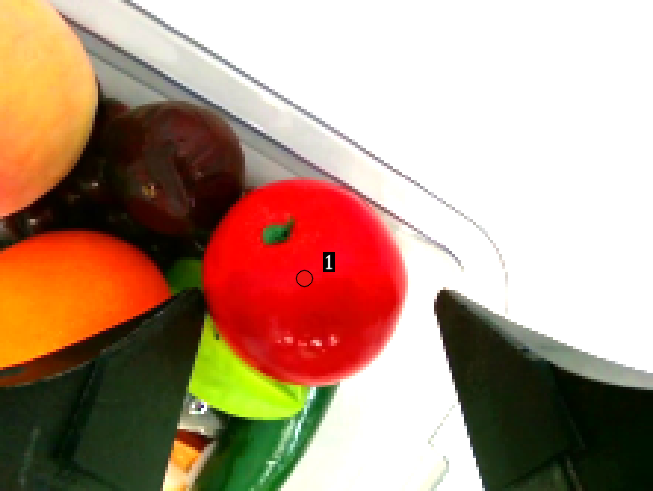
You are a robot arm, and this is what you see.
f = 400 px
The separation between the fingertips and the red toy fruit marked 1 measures 2.9 centimetres.
